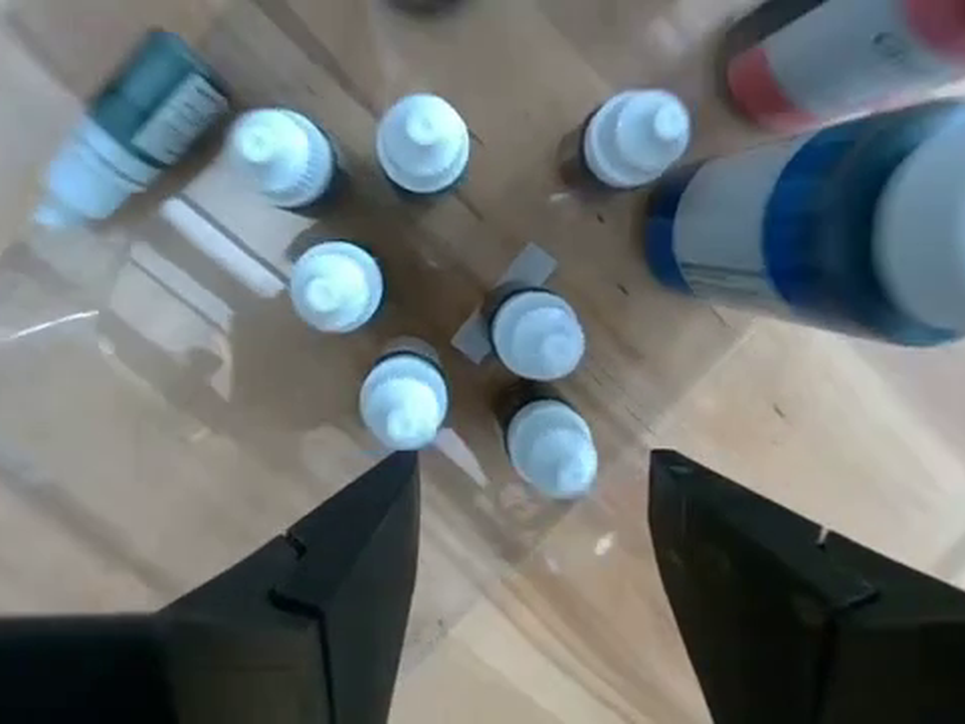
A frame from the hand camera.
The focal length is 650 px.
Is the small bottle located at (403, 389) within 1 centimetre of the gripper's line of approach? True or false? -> false
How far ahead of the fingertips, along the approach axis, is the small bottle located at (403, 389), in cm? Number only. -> 2.3
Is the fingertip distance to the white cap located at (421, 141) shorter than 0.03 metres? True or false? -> false
